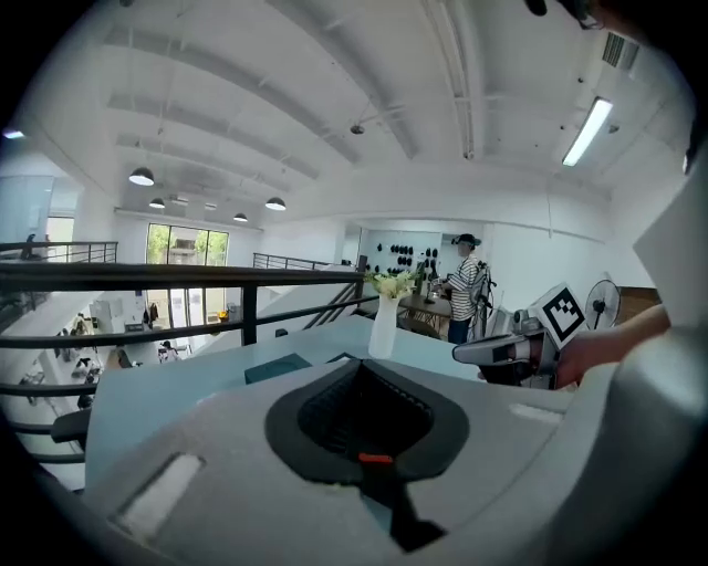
> How far does pixel (268, 242) lie from the point of view of this shot? No need to be exact.
approximately 6.5 m
> Next, the distance between pixel (269, 227) and pixel (333, 231). No need to be exact.
approximately 3.6 m
> pixel (333, 231) further than 9 m from cam
no
